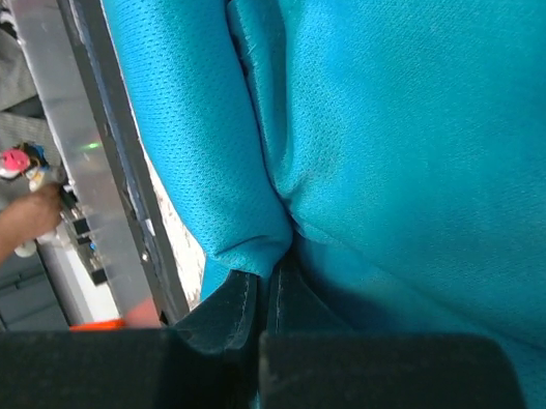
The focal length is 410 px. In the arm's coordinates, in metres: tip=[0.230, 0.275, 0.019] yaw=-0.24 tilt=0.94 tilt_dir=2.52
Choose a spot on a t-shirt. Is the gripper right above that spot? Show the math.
T-shirt: at (440, 140)
Where the gripper would land: (271, 257)
Gap right in the picture: about 0.055 m
Gap up in the picture: about 0.064 m
Picture right, in the arm's axes = (cos(yaw), sin(yaw)) = (cos(-0.24), sin(-0.24)) = (0.971, -0.238)
Picture up, in the arm's axes = (-sin(yaw), cos(yaw)) = (0.238, 0.971)
Move = gap right * picture right + gap up * picture up = 0.055 * (0.971, -0.238) + 0.064 * (0.238, 0.971) = (0.069, 0.049) m
Goal = tip + move = (0.230, 0.275) + (0.069, 0.049) = (0.299, 0.324) m
Distance to move = sqrt(0.069^2 + 0.049^2) = 0.085 m
Lined up (within 0.02 m)? 0.085 >= 0.02, so no
